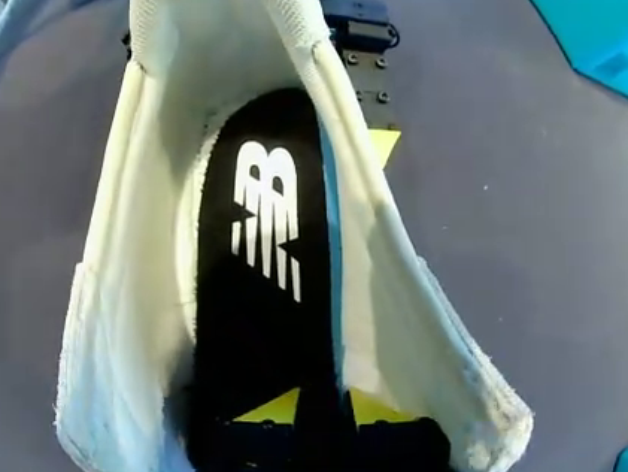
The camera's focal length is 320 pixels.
<question>What's the z-distance of point 406,127 from the camera?</question>
<answer>17 cm</answer>
<question>What's the depth to the insole located at 267,236?</question>
<answer>11 cm</answer>
<question>Along the viewing direction, how far away is point 339,87?</question>
<answer>7 cm</answer>
